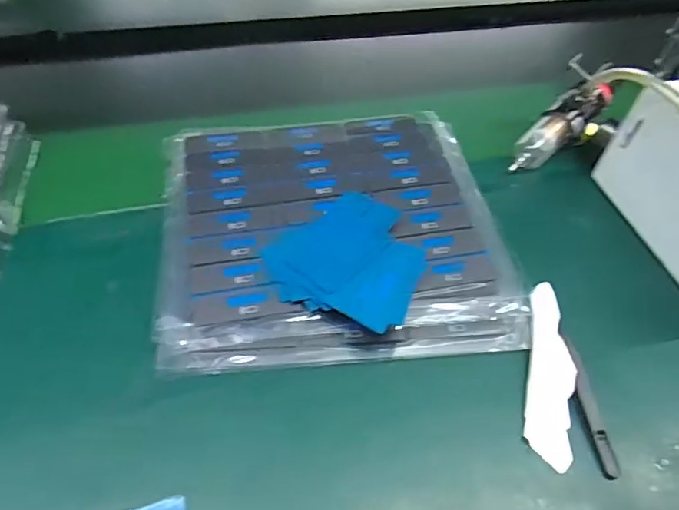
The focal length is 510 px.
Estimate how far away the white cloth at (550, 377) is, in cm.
34.5
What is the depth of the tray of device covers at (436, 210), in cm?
41.4
